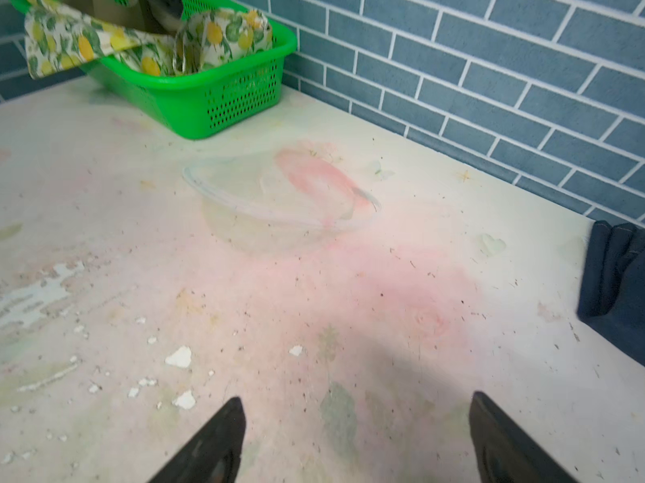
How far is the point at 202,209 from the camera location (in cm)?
36.8

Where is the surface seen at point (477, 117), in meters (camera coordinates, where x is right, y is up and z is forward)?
(0.260, 0.193, 0.432)

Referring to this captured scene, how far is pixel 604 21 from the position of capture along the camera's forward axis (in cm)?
29.6

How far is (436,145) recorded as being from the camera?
0.50m

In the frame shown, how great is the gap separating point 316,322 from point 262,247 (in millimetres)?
110

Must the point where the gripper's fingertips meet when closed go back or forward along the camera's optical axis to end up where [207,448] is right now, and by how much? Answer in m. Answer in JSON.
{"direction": "back", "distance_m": 0.020}

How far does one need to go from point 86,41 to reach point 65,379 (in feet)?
1.20

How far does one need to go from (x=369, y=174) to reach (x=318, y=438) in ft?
1.11

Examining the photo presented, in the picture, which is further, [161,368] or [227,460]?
[161,368]

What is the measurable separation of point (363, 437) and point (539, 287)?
283 mm

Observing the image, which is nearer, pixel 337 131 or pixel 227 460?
pixel 227 460

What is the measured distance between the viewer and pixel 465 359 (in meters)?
0.27

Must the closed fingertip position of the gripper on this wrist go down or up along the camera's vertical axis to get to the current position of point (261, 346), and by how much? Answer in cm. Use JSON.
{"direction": "down", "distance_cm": 4.2}

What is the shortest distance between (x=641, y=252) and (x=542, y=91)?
0.25 meters

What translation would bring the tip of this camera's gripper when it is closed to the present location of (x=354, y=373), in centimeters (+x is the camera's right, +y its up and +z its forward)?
(2.1, -6.5, 16.1)

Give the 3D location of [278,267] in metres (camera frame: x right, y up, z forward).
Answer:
(-0.048, -0.028, 0.320)

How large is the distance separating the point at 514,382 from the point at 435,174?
11.86 inches

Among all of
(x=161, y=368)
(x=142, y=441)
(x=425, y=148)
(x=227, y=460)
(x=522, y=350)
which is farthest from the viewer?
(x=425, y=148)

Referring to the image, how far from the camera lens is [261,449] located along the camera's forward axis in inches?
8.58

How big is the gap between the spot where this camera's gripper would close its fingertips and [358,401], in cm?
16.9

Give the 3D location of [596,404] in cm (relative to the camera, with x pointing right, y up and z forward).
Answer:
(27.7, -15.4, 24.2)

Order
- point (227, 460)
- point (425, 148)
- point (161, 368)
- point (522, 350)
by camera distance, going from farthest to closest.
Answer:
point (425, 148), point (522, 350), point (161, 368), point (227, 460)

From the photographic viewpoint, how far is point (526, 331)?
286mm

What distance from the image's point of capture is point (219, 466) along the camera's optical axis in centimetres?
8.0

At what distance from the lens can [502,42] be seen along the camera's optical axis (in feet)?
1.19

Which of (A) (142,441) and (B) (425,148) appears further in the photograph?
(B) (425,148)

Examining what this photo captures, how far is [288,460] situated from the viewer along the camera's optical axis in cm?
21.4
